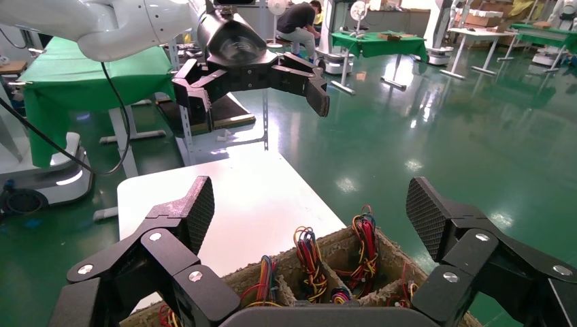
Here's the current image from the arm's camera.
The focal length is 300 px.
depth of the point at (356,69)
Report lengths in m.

4.86 m

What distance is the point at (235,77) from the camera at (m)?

0.31 m

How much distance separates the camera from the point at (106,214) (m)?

1.79 m

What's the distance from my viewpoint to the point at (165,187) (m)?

1.02 m

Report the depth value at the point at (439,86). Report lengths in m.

4.31 m

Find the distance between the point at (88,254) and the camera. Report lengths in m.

1.58 m

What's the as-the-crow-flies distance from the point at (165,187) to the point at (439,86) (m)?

4.38 m

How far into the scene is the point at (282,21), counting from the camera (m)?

4.49 m

